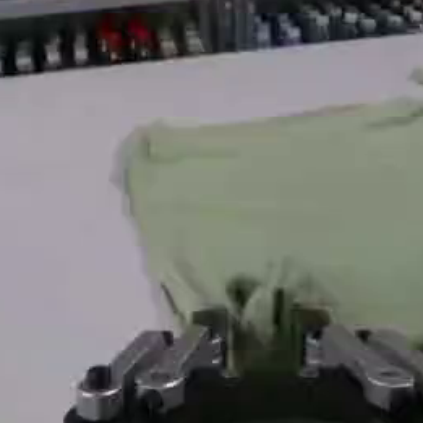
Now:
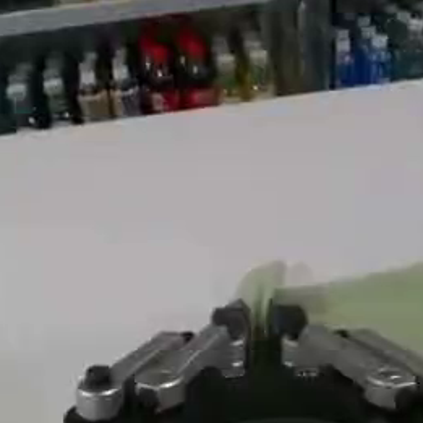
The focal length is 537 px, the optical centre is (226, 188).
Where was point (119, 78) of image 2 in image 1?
[79, 57]
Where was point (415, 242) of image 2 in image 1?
[248, 120]
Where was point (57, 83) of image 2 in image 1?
[27, 60]
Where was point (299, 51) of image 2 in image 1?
[227, 40]
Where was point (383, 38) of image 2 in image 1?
[296, 30]
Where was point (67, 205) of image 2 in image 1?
[60, 108]
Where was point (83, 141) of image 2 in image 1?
[66, 78]
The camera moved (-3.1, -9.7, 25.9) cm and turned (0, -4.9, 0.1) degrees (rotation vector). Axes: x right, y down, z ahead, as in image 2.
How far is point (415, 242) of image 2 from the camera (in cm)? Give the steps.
Match in image 1: (248, 120)
Lens distortion: small
Without the rotation = (248, 120) rotated by (0, 4.9, -0.1) degrees = (294, 119)
Shift in y = 119 - 242 = -123 px
Pixels from centre = 119 - 188 = -69 px
Depth = (focal length * move down - pixels from centre * move ahead) / shift = (537 * (-9.7) - (-69) * 25.9) / (-123) = (-5208.9 - (-1787.1)) / (-123) = -3421.8 / (-123) = 27.8 cm
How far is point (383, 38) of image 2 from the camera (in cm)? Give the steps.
Match in image 1: (296, 30)
Lens distortion: small
Without the rotation = (296, 30) rotated by (0, 4.9, -0.1) degrees = (343, 27)
Shift in x = 343 - 383 = -40 px
Pixels from centre = 343 - 226 = 117 px
Depth = (focal length * move right - pixels from centre * move ahead) / shift = (537 * (-3.1) - 117 * 25.9) / (-40) = (-1664.7 - 3030.3) / (-40) = -4695 / (-40) = 117.4 cm
